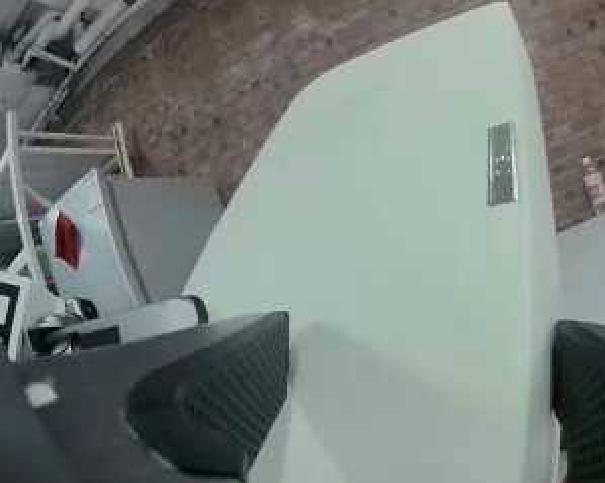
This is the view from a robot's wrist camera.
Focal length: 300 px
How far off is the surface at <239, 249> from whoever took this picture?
In camera coordinates, the surface at <239, 249> has a depth of 0.158 meters.
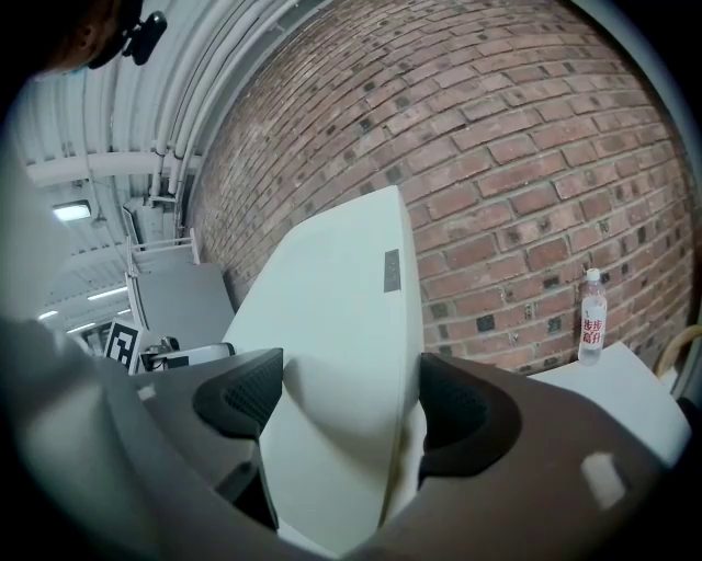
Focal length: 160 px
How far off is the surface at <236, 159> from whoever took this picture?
In camera coordinates, the surface at <236, 159> has a depth of 0.712 meters.
